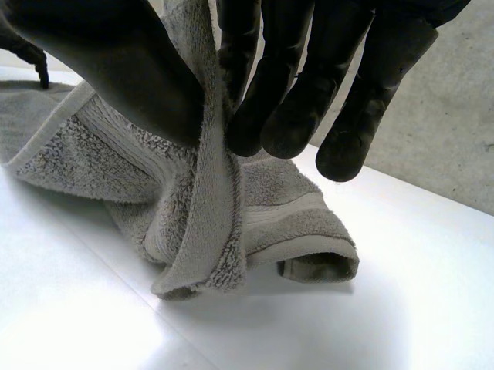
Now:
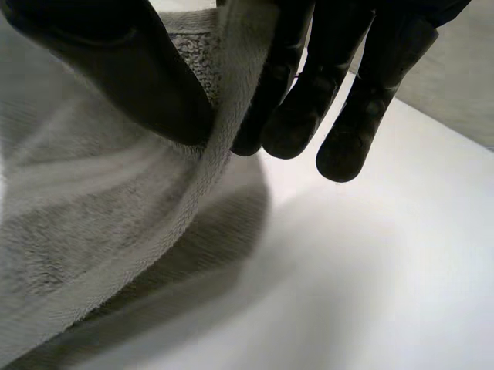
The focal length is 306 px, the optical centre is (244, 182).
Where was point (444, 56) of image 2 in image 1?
[424, 131]
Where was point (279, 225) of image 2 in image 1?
[341, 339]
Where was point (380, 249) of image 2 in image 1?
[475, 356]
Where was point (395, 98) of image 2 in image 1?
[385, 174]
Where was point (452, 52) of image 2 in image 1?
[431, 127]
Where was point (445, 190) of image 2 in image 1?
[489, 264]
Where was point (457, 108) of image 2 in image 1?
[449, 178]
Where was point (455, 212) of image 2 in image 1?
out of view
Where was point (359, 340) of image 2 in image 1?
out of view
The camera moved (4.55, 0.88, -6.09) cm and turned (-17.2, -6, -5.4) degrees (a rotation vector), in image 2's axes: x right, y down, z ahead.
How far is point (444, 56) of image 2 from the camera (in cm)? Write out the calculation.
In image 1: (424, 131)
Lens distortion: small
Corrected for the turn = (424, 131) rotated by (17.2, 6, 5.4) degrees = (501, 43)
Shift in x = 501 − 444 = 57 px
Pixels from centre = 501 − 244 = 257 px
Depth = (focal length × move right − pixels from centre × move ahead) / shift = (306 × 4.55 − 257 × (-6.09)) / 57 = (1392.3 − (-1565.13)) / 57 = 2957.43 / 57 = 51.9 cm
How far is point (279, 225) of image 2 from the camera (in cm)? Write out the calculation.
In image 1: (341, 339)
Lens distortion: small
Corrected for the turn = (341, 339) rotated by (17.2, 6, 5.4) degrees = (355, 248)
Shift in x = 355 − 279 = 76 px
Pixels from centre = 355 − 244 = 111 px
Depth = (focal length × move right − pixels from centre × move ahead) / shift = (306 × 4.55 − 111 × (-6.09)) / 76 = (1392.3 − (-675.99)) / 76 = 2068.29 / 76 = 27.2 cm
